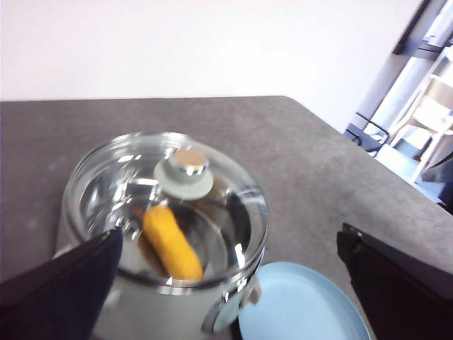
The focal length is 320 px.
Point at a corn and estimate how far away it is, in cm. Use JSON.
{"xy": [164, 234], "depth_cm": 41.9}
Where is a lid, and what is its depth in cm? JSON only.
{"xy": [139, 171], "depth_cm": 43.8}
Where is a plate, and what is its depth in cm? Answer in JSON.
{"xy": [301, 304], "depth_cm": 48.3}
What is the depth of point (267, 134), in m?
0.91
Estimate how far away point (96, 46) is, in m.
0.71
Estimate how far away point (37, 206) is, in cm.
48.9
